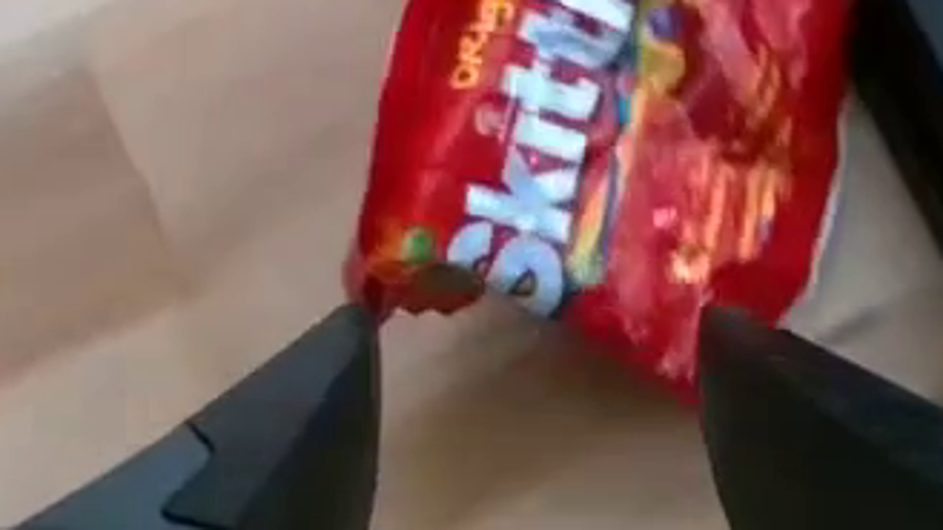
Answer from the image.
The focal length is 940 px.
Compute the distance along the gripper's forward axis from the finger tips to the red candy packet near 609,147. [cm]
0.8cm
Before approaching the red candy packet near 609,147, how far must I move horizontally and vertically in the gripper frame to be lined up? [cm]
0.7cm to the right and 2.1cm up
